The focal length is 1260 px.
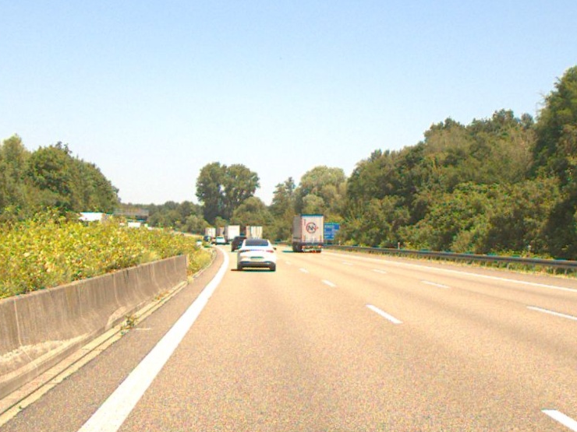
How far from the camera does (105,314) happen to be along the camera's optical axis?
2094cm

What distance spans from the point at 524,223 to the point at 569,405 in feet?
225

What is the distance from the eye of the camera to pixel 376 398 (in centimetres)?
1225

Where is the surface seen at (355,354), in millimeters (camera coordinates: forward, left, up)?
(16835, -896, -1773)

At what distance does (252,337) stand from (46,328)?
190 inches

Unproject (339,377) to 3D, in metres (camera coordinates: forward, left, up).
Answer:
(14.31, -0.58, -1.75)

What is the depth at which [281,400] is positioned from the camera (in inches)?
473

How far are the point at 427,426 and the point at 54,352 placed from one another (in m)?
6.11

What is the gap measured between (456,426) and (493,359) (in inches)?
231

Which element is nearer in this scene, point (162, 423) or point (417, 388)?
point (162, 423)

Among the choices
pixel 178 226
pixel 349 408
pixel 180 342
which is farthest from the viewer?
pixel 178 226

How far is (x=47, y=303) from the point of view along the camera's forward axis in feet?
51.5

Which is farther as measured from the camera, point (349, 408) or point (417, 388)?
point (417, 388)

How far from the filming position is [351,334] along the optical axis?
2033 centimetres

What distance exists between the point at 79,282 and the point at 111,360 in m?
4.08

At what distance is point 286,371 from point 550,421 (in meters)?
4.58

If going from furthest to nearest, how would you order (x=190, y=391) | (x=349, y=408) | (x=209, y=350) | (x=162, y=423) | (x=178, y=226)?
(x=178, y=226)
(x=209, y=350)
(x=190, y=391)
(x=349, y=408)
(x=162, y=423)

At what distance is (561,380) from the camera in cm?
1386

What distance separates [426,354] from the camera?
1685 cm

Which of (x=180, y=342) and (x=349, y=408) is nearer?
(x=349, y=408)

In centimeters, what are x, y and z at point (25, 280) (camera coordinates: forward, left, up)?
(1480, 309, -72)

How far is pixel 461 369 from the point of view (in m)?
15.0

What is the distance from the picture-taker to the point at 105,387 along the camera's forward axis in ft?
42.4
